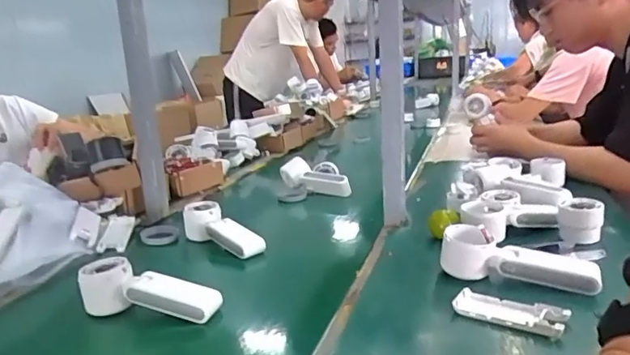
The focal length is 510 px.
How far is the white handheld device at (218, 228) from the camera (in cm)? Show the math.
Edge pixels: (182, 213), (266, 244)
Actual span ≈ 13.9 cm
Span in pixels = √((266 - 182)² + (244 - 213)²) = 90 px
Distance = focal length × actual span / span in pixels = 510 × 13.9 / 90 = 78.8 cm
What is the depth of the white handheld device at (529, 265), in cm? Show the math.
Edge pixels: (440, 248), (600, 269)
Actual span ≈ 18.2 cm
Span in pixels = √((600 - 440)² + (269 - 248)²) = 161 px
Distance = focal length × actual span / span in pixels = 510 × 18.2 / 161 = 57.7 cm
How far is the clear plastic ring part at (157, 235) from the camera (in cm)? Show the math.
Edge pixels: (139, 236), (179, 233)
Actual span ≈ 6.5 cm
Span in pixels = √((179 - 139)² + (236 - 233)²) = 40 px
Distance = focal length × actual span / span in pixels = 510 × 6.5 / 40 = 82.9 cm
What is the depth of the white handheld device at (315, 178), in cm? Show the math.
Edge pixels: (279, 170), (350, 186)
Actual span ≈ 15.4 cm
Span in pixels = √((350 - 279)² + (186 - 170)²) = 73 px
Distance = focal length × actual span / span in pixels = 510 × 15.4 / 73 = 107.6 cm
